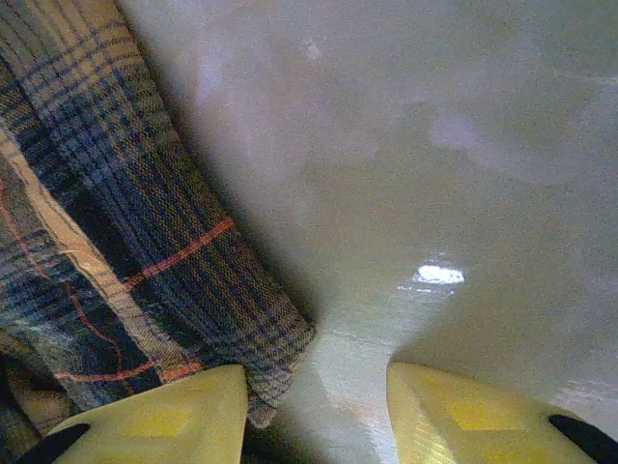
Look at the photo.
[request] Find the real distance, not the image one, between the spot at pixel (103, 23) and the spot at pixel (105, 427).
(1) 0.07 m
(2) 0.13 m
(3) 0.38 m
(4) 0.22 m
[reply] 1
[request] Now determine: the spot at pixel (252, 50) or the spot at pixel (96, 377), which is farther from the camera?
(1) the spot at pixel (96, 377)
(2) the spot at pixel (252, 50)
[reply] 1
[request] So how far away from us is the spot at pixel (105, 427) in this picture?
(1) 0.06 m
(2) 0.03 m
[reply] 1
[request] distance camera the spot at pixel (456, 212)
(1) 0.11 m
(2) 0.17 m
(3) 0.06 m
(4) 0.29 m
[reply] 3
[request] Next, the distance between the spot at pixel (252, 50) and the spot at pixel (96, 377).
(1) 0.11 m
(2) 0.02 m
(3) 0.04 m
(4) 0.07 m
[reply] 1
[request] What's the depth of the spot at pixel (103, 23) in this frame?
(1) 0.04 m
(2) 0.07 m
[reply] 2
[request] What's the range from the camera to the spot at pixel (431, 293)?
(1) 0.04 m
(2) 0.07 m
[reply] 2
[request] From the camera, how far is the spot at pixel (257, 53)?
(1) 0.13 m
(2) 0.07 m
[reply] 2
